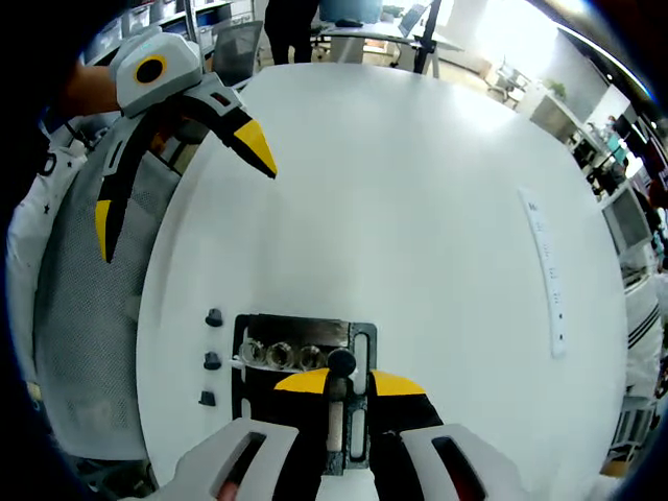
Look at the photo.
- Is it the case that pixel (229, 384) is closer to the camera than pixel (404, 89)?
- yes
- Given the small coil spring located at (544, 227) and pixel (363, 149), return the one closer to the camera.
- can't see any small coil spring
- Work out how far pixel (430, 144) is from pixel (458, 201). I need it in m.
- 0.120 metres
